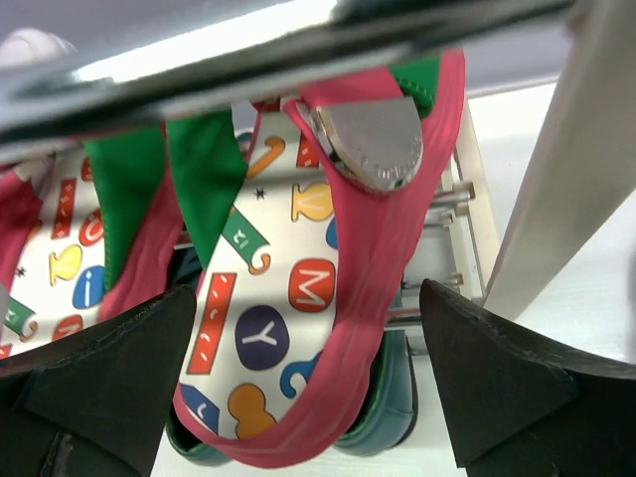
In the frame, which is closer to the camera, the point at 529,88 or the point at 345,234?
the point at 345,234

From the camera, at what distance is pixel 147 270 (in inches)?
8.13

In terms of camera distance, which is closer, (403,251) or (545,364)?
(545,364)

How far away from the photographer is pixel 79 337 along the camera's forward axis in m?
0.09

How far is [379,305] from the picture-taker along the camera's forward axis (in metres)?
0.16

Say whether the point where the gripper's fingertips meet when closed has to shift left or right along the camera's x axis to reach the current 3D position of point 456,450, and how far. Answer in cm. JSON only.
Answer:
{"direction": "right", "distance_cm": 4.5}

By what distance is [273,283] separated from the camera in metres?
0.16

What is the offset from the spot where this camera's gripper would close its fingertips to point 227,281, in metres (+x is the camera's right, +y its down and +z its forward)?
(-0.035, -0.002, 0.021)

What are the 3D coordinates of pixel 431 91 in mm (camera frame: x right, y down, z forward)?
(47, -63, 165)

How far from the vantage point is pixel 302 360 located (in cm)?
14.8

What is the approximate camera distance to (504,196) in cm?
38.1

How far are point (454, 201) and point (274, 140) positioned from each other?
0.10 meters

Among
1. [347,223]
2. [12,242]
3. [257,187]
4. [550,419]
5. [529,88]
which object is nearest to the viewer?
[550,419]

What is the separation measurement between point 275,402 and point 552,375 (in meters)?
0.10

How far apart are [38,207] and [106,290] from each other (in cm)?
8.5

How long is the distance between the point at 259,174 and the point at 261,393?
99mm

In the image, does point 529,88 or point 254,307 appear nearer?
point 254,307

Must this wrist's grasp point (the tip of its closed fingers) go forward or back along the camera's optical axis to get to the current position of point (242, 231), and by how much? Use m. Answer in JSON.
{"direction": "forward", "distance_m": 0.028}

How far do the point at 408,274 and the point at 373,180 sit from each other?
257 mm

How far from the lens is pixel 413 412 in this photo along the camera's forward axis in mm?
280

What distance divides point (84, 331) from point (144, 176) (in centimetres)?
11.3

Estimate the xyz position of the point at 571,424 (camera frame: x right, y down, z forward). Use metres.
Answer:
(0.039, 0.028, 0.060)

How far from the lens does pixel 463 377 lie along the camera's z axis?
0.10 meters

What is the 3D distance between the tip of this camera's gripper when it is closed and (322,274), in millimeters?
12

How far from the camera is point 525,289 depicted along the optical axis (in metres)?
0.12

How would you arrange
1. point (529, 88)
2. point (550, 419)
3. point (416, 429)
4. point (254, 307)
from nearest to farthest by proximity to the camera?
point (550, 419) < point (254, 307) < point (416, 429) < point (529, 88)

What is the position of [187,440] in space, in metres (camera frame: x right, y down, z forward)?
(-0.083, 0.124, 0.243)
